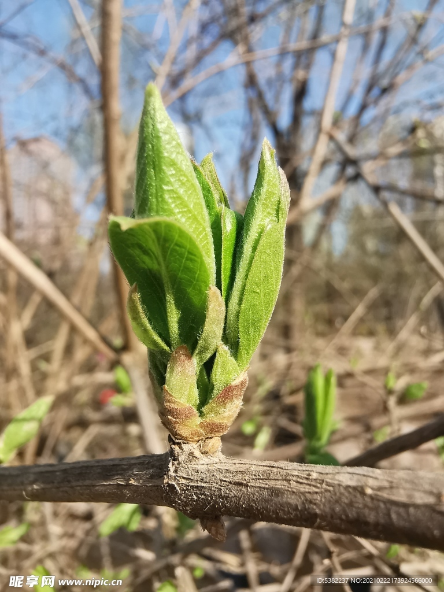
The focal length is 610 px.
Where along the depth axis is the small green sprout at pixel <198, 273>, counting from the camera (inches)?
2.6
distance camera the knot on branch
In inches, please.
2.8
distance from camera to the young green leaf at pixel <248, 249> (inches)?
2.8
